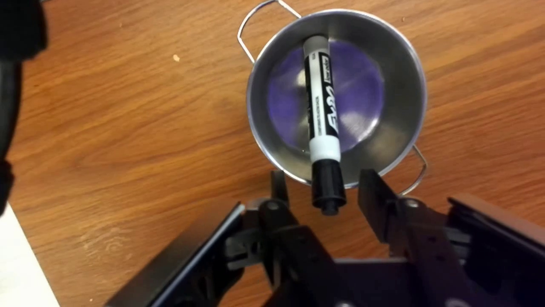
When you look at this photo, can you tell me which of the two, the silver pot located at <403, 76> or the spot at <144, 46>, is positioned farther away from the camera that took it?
The spot at <144, 46>

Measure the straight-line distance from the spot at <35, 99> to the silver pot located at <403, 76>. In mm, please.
283 mm

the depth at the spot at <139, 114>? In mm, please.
253 mm

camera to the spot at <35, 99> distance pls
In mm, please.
258 mm

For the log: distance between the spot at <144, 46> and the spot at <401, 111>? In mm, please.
194 mm

